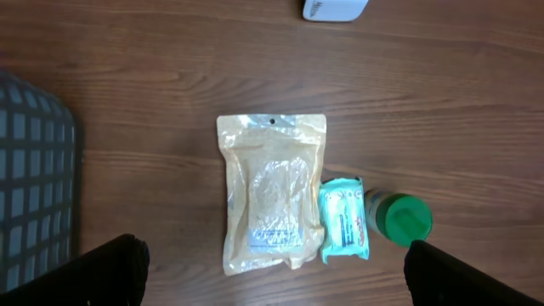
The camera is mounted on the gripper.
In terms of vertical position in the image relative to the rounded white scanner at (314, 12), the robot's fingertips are further down.
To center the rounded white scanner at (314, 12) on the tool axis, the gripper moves 6.2 centimeters right and 8.1 centimeters up.
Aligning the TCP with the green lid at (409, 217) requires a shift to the right.
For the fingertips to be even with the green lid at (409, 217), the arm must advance 21.4 centimeters.
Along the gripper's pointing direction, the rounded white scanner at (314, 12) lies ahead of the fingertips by 38.7 centimeters.
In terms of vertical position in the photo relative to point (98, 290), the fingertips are further up.
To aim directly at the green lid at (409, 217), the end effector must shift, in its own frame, down.
